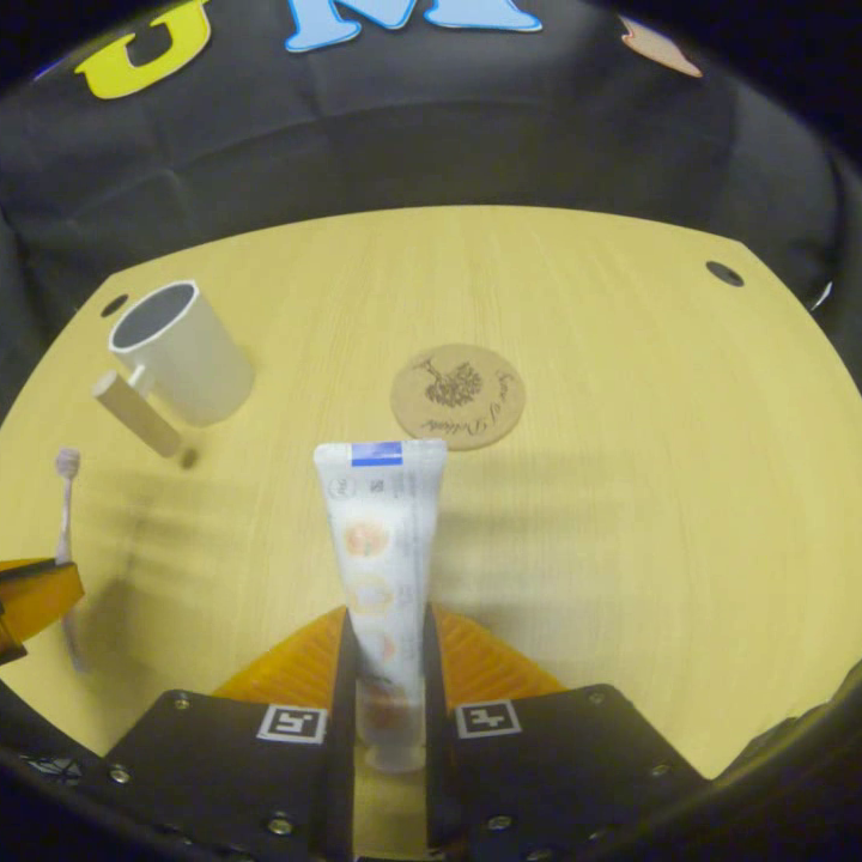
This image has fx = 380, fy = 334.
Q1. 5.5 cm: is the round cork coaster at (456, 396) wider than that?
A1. Yep

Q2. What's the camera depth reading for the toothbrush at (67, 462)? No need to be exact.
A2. Approx. 16 cm

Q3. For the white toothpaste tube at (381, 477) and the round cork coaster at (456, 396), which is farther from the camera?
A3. The round cork coaster

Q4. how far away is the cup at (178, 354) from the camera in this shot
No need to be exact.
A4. Approx. 21 cm

